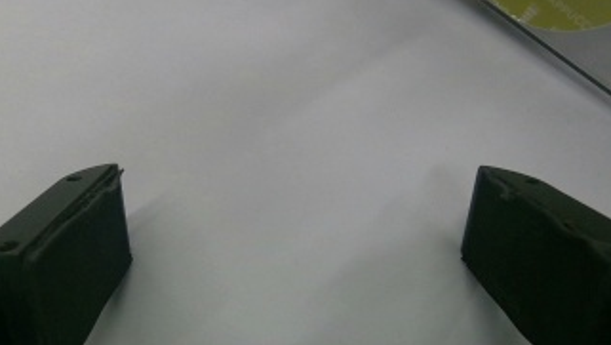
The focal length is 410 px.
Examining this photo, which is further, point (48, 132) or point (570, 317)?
point (48, 132)

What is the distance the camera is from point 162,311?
8.5cm

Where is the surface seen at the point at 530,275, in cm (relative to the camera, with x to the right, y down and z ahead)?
(4.2, 1.9, 7.9)

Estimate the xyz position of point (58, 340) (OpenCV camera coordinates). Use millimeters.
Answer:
(-40, 27, 63)

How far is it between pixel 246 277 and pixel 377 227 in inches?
1.29

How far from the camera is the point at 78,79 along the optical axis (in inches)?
4.41

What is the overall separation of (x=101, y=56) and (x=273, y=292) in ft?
0.278

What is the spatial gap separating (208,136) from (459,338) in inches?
2.95

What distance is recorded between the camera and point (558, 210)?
0.250 ft

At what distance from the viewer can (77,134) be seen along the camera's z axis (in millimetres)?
103

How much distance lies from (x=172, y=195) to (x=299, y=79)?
0.052 metres

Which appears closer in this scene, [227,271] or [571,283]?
[571,283]

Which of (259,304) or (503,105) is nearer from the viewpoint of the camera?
(259,304)

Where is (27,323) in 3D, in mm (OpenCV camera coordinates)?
(-42, 23, 58)

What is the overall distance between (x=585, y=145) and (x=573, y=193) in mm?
15

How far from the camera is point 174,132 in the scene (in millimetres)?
105

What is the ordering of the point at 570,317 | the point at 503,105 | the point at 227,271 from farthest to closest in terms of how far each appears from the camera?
the point at 503,105 → the point at 227,271 → the point at 570,317

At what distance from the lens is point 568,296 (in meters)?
0.071

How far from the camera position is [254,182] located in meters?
0.101

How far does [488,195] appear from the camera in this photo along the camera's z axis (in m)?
0.091

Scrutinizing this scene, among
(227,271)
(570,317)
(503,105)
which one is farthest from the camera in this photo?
(503,105)

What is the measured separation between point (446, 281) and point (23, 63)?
12.7cm

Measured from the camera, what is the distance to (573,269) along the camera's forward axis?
0.229ft
